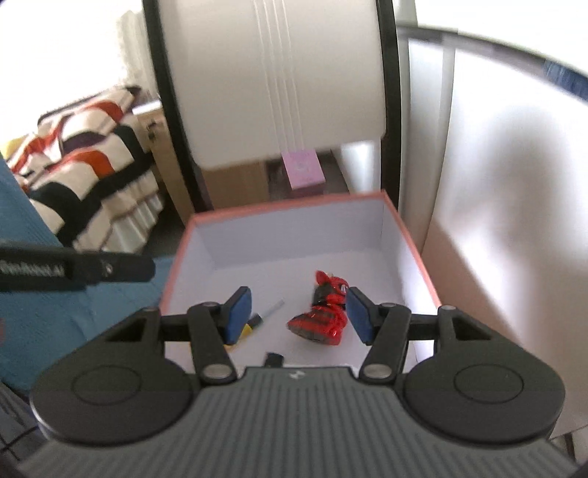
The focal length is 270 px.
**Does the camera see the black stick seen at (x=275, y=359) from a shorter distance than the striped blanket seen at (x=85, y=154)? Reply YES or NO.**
YES

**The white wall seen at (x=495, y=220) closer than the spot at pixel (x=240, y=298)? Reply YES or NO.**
NO

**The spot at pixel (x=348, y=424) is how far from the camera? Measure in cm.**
4.1

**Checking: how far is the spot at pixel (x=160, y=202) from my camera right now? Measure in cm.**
105.0

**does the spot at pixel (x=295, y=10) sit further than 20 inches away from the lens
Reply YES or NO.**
NO

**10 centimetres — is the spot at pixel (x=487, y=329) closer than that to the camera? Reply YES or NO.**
YES

